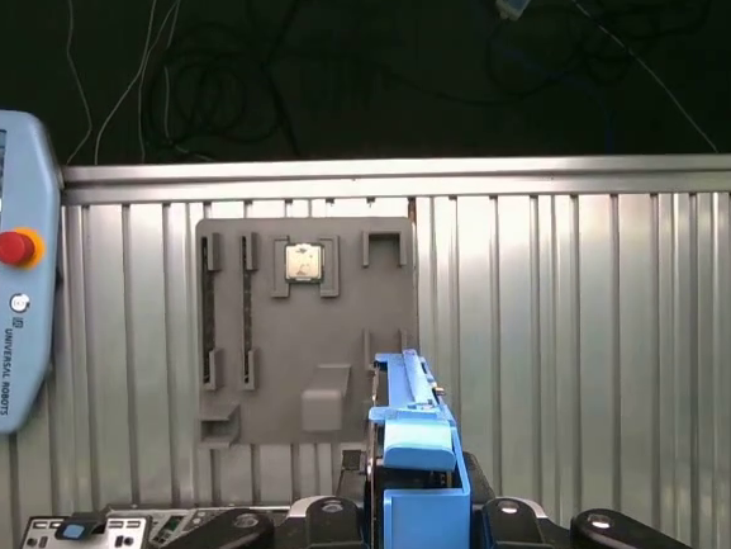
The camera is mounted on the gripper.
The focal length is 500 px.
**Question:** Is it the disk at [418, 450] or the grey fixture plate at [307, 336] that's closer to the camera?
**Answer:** The closer one is the disk.

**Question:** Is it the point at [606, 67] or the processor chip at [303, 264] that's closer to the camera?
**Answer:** The closer one is the processor chip at [303, 264].

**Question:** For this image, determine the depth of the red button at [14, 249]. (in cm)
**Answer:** Around 43.7 cm.

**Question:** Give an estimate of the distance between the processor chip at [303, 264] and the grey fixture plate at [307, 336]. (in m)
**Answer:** It comes to 0.070 m.

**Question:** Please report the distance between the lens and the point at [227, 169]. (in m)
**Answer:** Roughly 0.488 m from the viewpoint.

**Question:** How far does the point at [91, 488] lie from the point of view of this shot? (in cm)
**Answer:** About 49.5 cm from the camera.

